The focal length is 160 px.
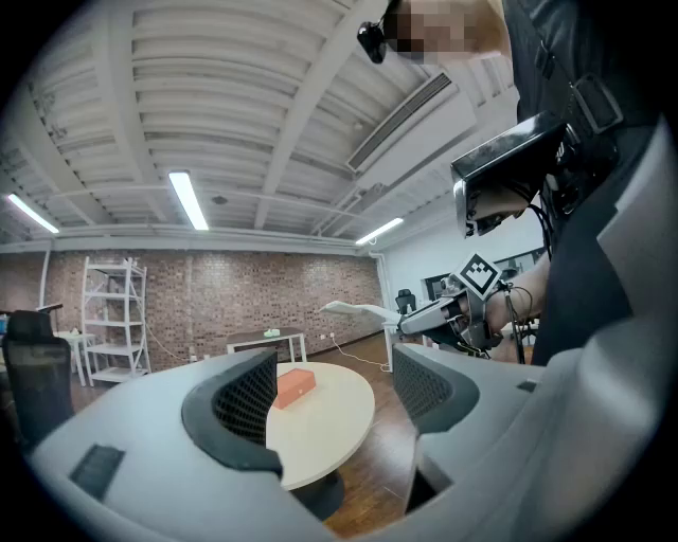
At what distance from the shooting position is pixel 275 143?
1.368 meters

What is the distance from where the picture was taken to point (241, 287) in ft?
9.069

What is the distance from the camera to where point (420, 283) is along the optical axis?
389.6 centimetres

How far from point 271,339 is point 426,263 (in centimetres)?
376.1

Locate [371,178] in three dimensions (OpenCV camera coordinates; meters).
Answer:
(0.410, -1.190, 1.892)

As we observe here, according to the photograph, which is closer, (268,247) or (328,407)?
(328,407)

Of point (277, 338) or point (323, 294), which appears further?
point (323, 294)

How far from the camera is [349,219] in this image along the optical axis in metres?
3.305

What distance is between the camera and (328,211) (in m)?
3.058

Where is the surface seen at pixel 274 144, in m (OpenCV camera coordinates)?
(-0.717, -1.392, 1.434)

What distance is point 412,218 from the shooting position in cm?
362.5

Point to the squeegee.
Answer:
(358, 309)

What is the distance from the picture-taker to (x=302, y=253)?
3.721 metres

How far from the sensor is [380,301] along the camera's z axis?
4.830 meters

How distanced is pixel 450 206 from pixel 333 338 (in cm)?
395.3

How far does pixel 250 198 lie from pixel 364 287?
3.591 meters

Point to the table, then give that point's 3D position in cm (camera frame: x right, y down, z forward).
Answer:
[329,408], at (-3.9, 55.4, 52.0)

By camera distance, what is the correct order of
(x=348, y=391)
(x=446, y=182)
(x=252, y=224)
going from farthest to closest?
(x=252, y=224) > (x=446, y=182) > (x=348, y=391)

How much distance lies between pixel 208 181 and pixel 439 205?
13.966 feet
